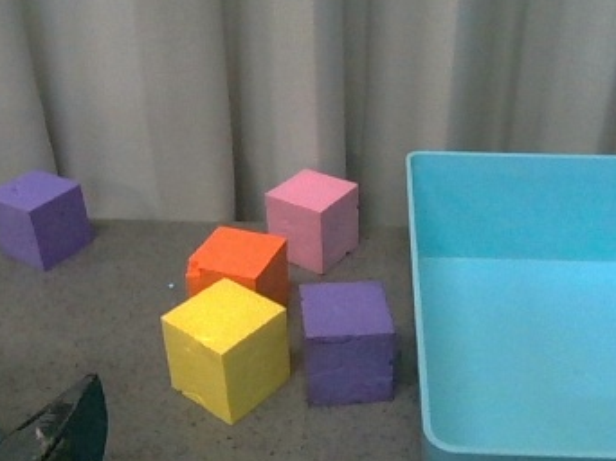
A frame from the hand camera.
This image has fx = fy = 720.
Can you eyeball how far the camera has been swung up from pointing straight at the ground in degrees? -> 60°.
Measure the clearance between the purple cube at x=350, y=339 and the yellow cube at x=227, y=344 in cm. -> 1.0 centimeters.
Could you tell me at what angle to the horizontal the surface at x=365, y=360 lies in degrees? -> 89°.
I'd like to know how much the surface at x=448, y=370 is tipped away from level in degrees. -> 0°.
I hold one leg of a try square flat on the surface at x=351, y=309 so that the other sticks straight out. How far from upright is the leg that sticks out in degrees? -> 1°.
